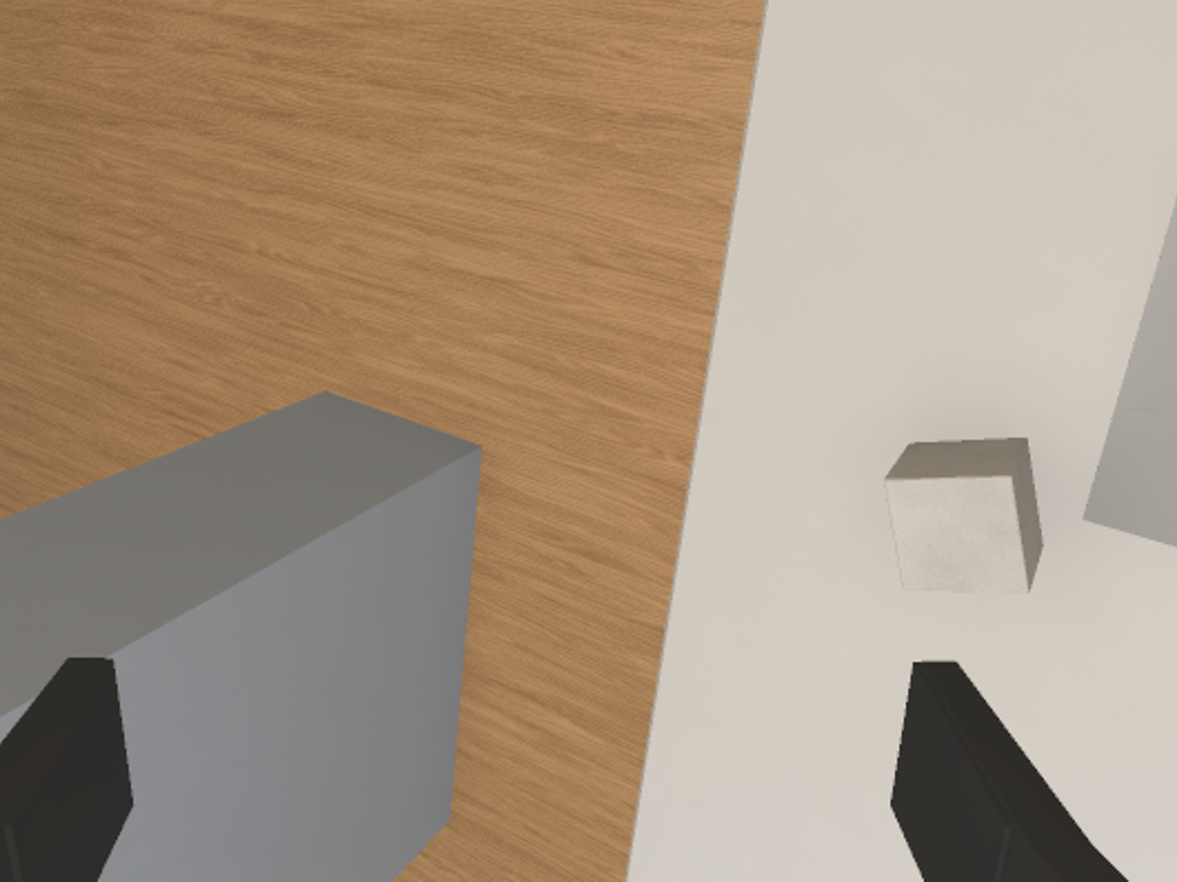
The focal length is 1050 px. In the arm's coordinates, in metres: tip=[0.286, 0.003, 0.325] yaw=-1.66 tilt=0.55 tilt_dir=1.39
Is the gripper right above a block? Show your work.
Block: pixel (964, 516)
Going straight down, the gripper lands at: (950, 290)
Gap right in the picture ≈ 0.019 m
Gap up in the picture ≈ -0.065 m
Picture right, in the arm's axes = (cos(yaw), sin(yaw)) = (cos(-1.66), sin(-1.66)) = (-0.089, -0.996)
Picture up, in the arm's axes = (-sin(yaw), cos(yaw)) = (0.996, -0.089)
Move = gap right · picture right + gap up · picture up = 0.019 · (-0.089, -0.996) + (-0.065) · (0.996, -0.089) = (-0.066, -0.013) m
New position = tip + move = (0.286, 0.003) + (-0.066, -0.013) = (0.220, -0.010) m
Distance to move = √((-0.066)² + (-0.013)²) = 0.067 m
Lined up (within 0.02 m)? 0.067 ≥ 0.02, so no
